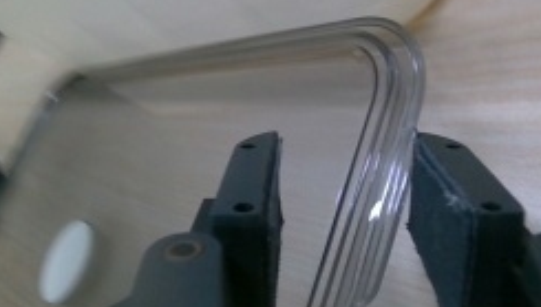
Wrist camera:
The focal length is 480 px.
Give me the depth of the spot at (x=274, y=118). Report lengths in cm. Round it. Estimated at 18 centimeters.
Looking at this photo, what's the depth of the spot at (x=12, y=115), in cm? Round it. 40 centimeters, roughly.
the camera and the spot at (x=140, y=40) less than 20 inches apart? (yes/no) Yes
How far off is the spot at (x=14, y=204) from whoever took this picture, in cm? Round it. 31 centimeters from the camera.
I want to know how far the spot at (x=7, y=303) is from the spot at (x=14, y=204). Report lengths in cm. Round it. Roughly 8 centimeters.
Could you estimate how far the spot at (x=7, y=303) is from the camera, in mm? 255 millimeters or so.
